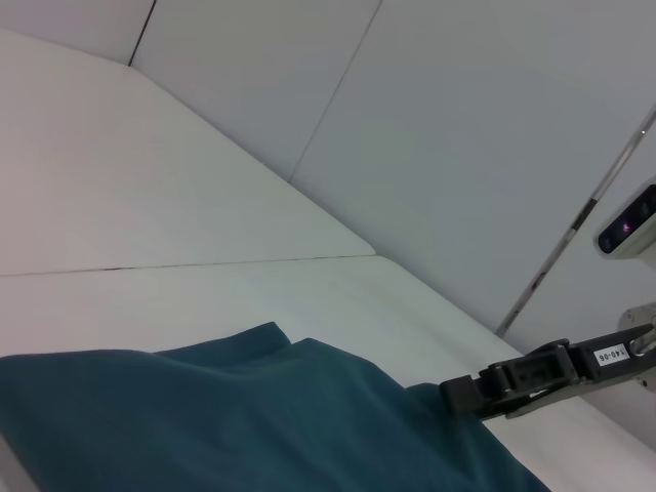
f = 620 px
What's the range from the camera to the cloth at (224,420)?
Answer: 36.0 cm.
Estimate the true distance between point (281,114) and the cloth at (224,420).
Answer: 67.4 cm.
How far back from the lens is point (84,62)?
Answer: 95.7 cm.
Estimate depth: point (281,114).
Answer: 95.9 cm.
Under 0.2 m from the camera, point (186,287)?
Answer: No.
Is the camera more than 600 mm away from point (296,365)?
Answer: No.
